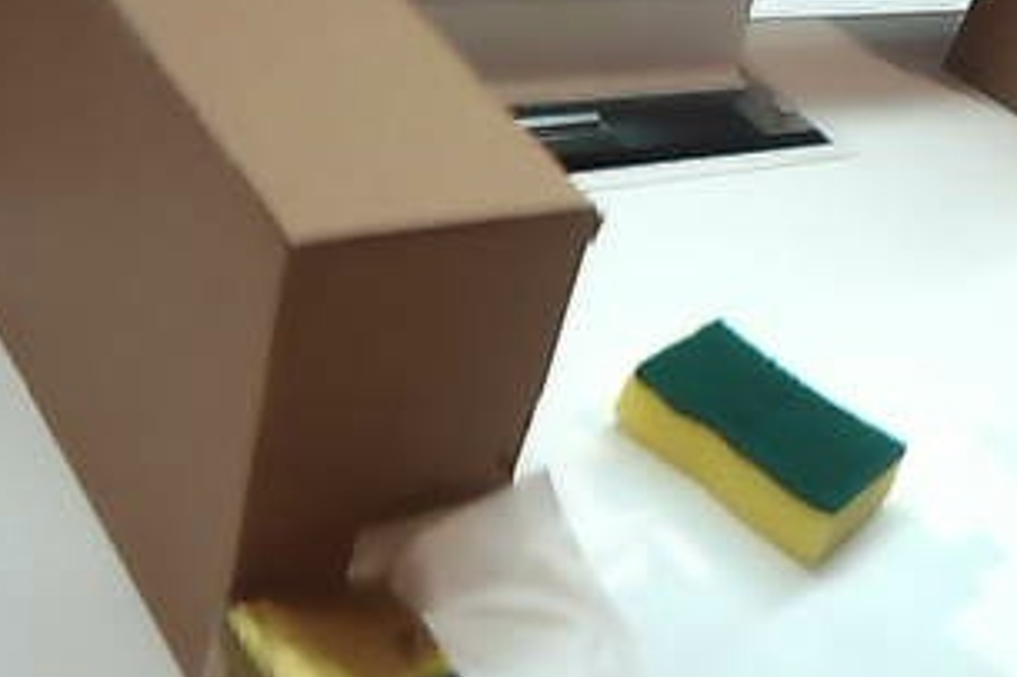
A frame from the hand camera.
Q1. Panning which way, left or right, would bring the sponge through the centre of the view before it exits?
A1. right

Q2. Where should a text box go to avoid covering the sponge, right or left?
A2. left

Q3. Claim one says the sponge is the smaller object; claim two says the cardboard box at [268, 251] is the smaller object. Which is right, claim two or claim one?
A3. claim one

